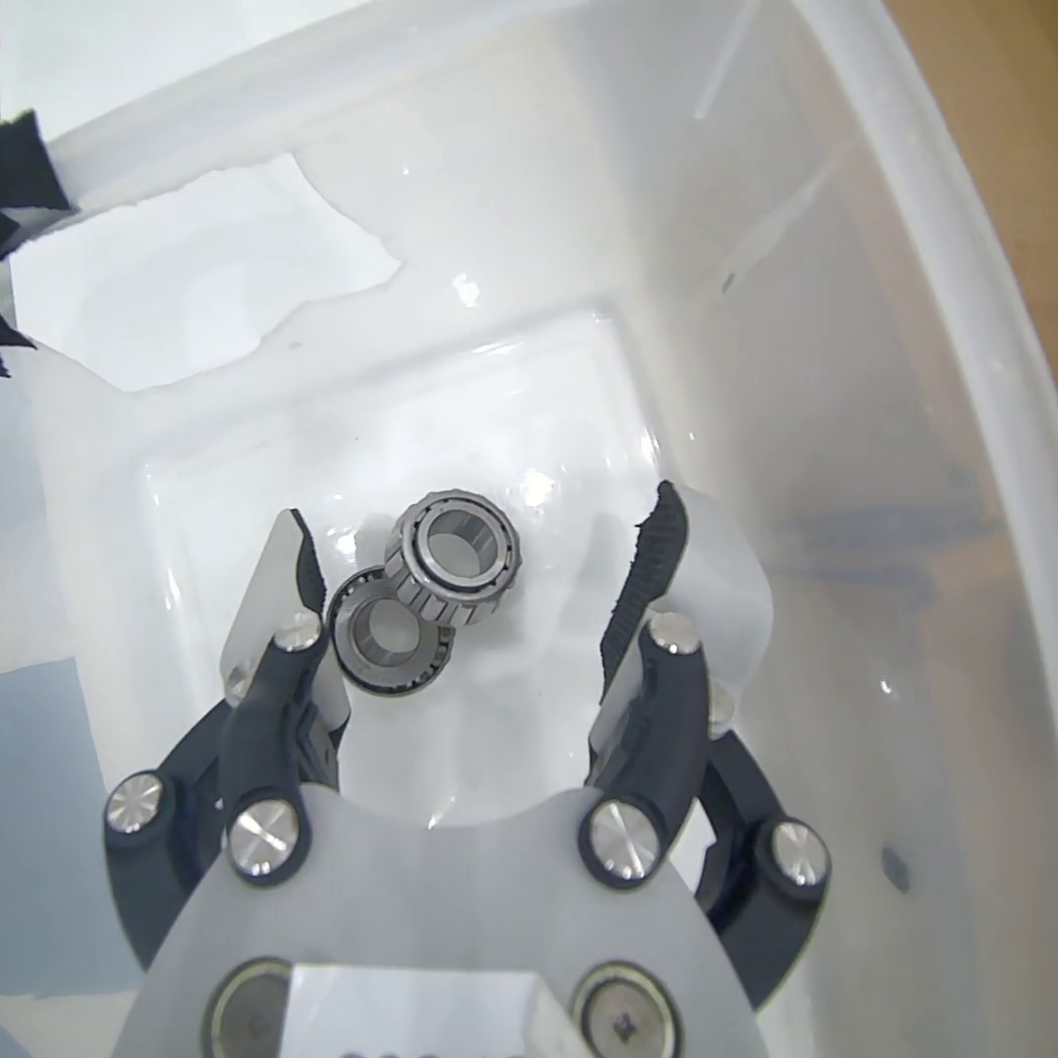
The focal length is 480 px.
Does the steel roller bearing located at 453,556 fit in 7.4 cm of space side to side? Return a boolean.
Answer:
True
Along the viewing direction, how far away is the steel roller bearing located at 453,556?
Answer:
13.1 cm.
